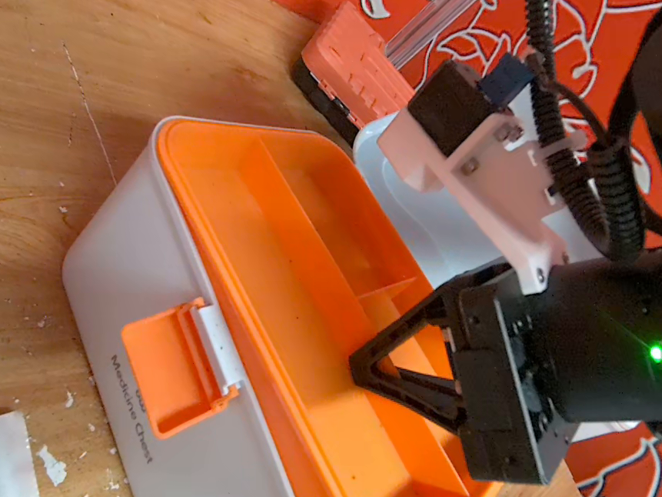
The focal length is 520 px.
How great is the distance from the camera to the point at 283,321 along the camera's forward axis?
27.4 cm

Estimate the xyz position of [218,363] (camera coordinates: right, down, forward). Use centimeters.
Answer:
(-4.6, 4.3, 20.7)

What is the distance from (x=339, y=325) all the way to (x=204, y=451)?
10.1cm

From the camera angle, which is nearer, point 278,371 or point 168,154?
point 278,371

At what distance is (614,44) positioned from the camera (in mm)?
730

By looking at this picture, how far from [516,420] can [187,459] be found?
0.148 meters

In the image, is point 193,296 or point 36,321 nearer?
point 193,296

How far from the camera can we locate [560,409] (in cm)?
20.8

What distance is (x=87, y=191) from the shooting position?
1.127 ft

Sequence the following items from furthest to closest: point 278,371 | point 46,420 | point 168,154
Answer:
1. point 46,420
2. point 168,154
3. point 278,371

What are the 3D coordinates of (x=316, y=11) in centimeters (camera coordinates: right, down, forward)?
(-2.4, -33.2, 77.2)

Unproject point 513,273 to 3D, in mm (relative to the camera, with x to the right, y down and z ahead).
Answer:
(72, 9, 211)

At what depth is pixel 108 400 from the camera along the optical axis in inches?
11.02

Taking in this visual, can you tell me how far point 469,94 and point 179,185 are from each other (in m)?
0.131

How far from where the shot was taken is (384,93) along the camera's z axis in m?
0.658

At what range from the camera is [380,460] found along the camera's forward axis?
0.908 ft

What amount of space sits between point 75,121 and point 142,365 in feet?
0.749

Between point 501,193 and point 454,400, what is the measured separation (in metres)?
0.088

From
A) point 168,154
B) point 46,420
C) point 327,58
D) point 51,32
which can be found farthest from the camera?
point 327,58

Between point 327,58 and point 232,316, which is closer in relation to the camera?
point 232,316

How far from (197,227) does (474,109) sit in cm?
12.7

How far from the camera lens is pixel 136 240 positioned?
24.9 centimetres

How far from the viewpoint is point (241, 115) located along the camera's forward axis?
1.694 feet
